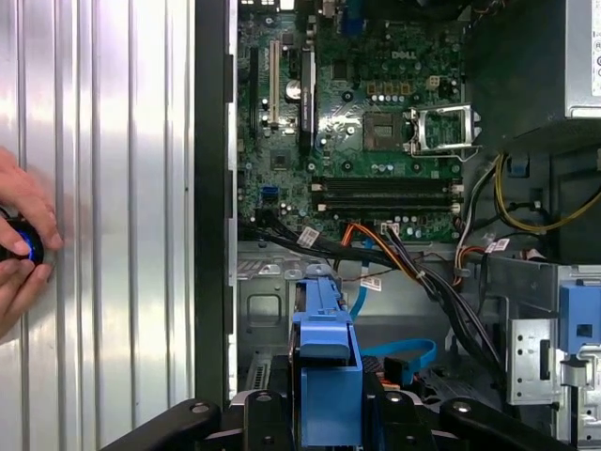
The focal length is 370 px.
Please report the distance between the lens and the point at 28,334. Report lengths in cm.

Maybe 40.6cm.

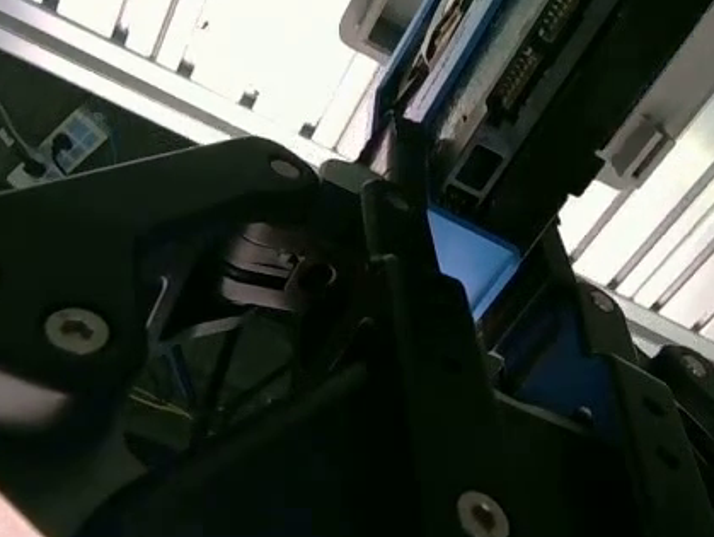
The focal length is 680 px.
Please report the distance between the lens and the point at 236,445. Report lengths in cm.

Maybe 7.0cm.

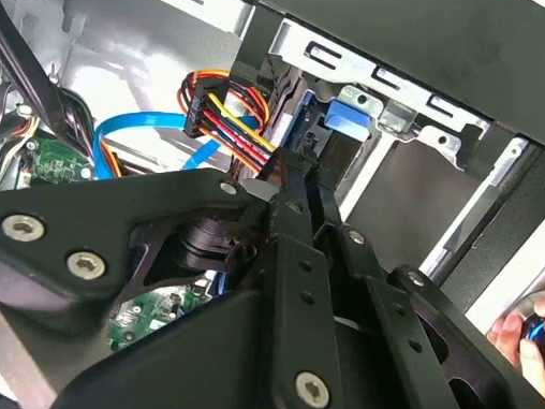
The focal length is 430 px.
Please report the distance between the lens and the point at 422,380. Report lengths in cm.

Maybe 7.4cm.

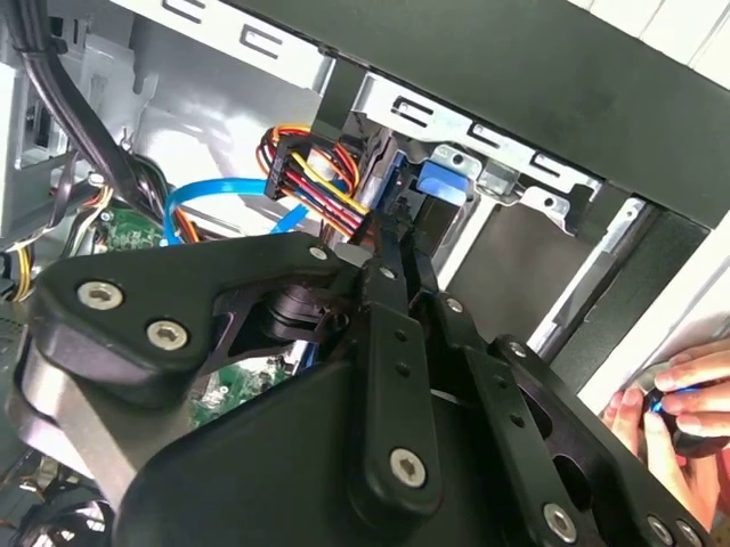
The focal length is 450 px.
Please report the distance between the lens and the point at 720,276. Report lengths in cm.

Maybe 34.5cm.

